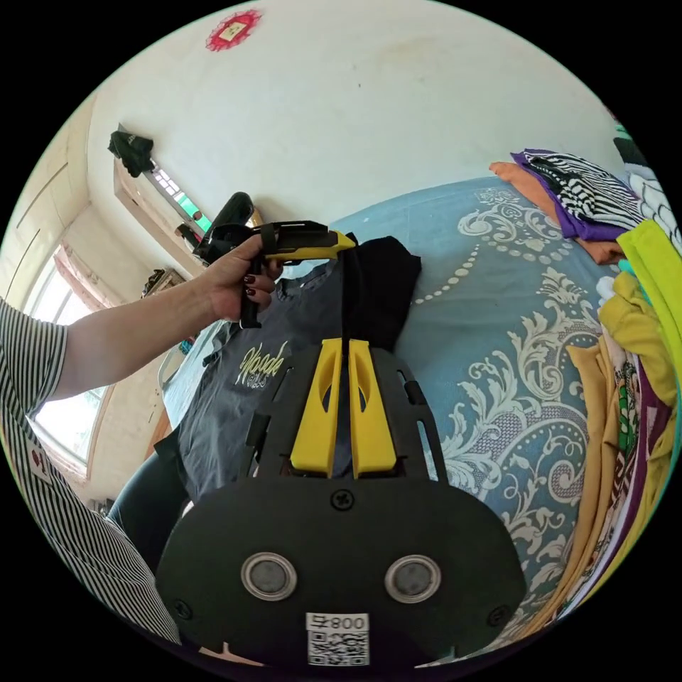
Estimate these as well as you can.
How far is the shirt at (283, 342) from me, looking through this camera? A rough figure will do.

The camera sees the shirt at (283, 342) at a depth of 42 cm.

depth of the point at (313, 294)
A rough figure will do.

Looking through the camera, the point at (313, 294) is about 47 cm away.

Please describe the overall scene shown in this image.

A fisheye view shows a bedroom in which a person in a striped top operates a hand-held gripper, with a second gripper in the foreground. A dark garment with yellow lettering is held over a bed with a blue and white patterned cover. Colourful clothes are piled on the right, and a bright window is visible on the left.

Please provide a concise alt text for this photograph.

A dark shirt is held by yellow-tipped grippers above a bed with a blue patterned cover.

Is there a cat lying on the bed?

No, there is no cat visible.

